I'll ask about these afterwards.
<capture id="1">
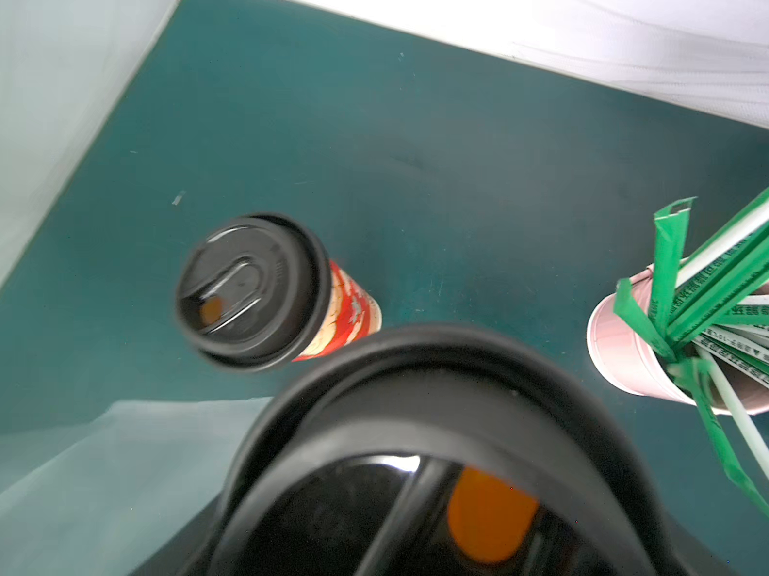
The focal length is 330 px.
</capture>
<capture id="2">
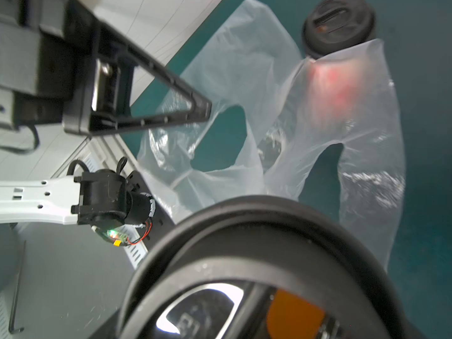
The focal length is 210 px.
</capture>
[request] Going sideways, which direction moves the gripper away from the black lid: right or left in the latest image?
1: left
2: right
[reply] 1
